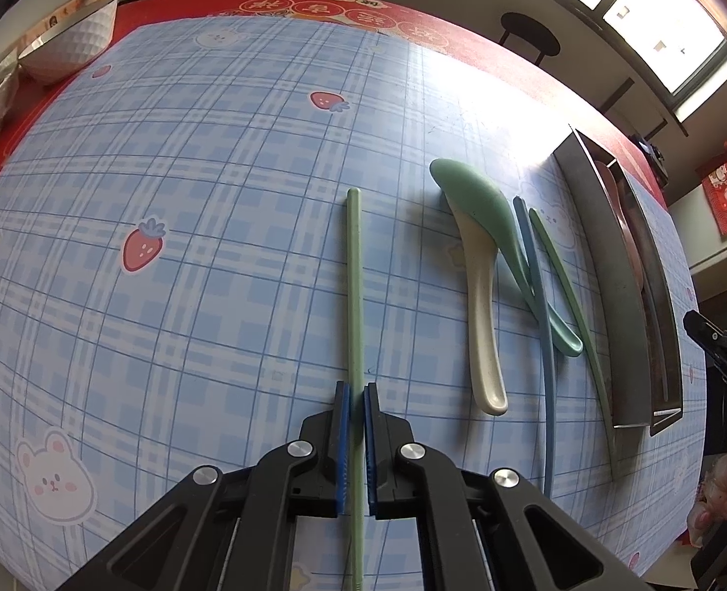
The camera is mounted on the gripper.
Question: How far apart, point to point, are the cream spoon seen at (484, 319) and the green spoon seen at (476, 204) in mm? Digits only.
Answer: 62

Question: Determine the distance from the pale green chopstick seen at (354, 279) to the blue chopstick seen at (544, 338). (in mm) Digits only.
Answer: 114

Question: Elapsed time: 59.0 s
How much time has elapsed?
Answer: The elapsed time is 59.0 s.

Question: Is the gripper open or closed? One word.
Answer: Closed

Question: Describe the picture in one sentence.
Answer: A black gripper is at a pale green chopstick on a blue plaid tablecloth, with spoons, more chopsticks and a grey utensil box to the right.

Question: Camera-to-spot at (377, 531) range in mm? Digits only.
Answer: 109

